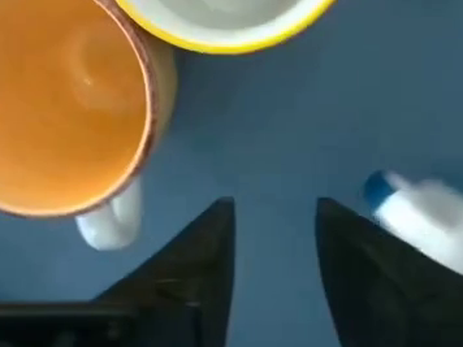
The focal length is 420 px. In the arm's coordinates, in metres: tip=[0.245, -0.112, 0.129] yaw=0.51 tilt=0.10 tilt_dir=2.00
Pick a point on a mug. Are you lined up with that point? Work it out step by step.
Mug: pixel (35, 81)
Going straight down, the gripper lands at: (256, 122)
Offset right in the picture ≈ -0.097 m
Offset up in the picture ≈ 0.027 m
Picture right, in the arm's axes = (cos(yaw), sin(yaw)) = (cos(0.51), sin(0.51)) = (0.873, 0.488)
Picture up, in the arm's axes = (-sin(yaw), cos(yaw)) = (-0.488, 0.873)
Move = offset right × picture right + offset up × picture up = -0.097 × (0.873, 0.488) + 0.027 × (-0.488, 0.873) = (-0.098, -0.024) m
Target = tip + move = (0.245, -0.112) + (-0.098, -0.024) = (0.147, -0.136) m
Distance to move = √((-0.098)² + (-0.024)²) = 0.101 m
Lined up (within 0.02 m)? 0.101 ≥ 0.02, so no
